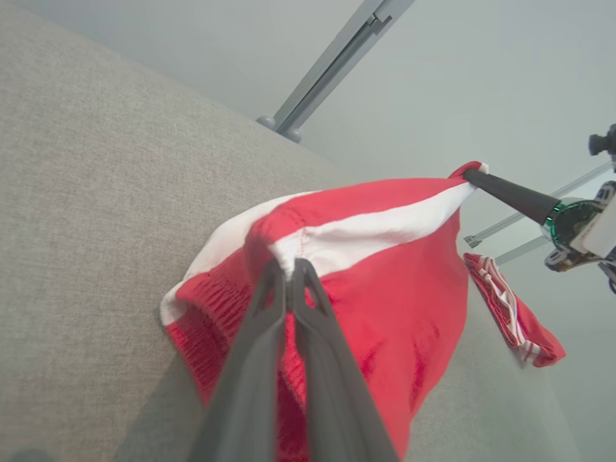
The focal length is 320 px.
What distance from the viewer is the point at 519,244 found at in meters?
1.135

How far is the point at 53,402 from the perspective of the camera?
0.100 metres

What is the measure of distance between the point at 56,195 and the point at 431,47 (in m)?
0.648

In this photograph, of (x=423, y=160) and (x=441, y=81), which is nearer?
(x=441, y=81)

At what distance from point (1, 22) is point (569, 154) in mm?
1236

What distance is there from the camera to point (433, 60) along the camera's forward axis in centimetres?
60.6

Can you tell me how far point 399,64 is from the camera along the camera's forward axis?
0.600 m

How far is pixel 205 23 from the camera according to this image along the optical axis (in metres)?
0.450

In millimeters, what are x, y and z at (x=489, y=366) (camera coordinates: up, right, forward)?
(-145, 194, 349)

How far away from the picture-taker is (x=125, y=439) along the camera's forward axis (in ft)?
0.356

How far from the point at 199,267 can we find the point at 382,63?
579 mm

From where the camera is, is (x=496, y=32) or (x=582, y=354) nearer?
(x=496, y=32)

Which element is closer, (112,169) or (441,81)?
(112,169)

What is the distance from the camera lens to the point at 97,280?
0.424 feet

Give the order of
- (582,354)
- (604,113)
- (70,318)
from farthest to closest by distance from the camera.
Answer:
(582,354) → (604,113) → (70,318)

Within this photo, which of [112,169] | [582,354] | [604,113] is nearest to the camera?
[112,169]

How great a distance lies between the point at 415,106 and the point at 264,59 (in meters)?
0.346

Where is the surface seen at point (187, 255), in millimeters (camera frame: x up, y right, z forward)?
(-13, -63, 165)

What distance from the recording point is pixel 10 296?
4.21 inches

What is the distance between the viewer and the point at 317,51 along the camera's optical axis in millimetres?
534

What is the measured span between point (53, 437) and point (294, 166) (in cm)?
25.9

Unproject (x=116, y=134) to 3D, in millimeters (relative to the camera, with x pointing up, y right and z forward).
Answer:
(58, -114, 182)

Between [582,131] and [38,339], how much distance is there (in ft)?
3.849
